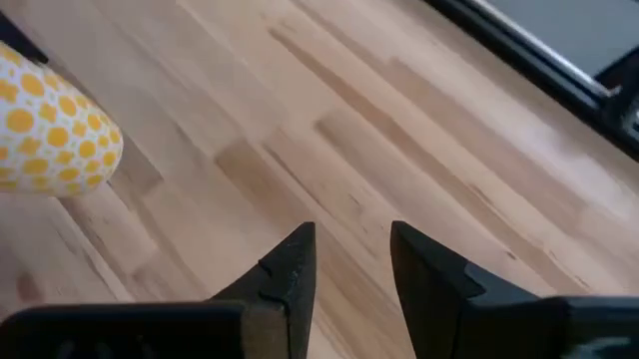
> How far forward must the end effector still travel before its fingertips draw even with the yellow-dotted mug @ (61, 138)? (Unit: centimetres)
9.0 cm
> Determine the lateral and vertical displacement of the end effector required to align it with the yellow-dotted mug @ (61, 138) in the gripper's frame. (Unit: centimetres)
left: 16.7 cm and up: 1.2 cm
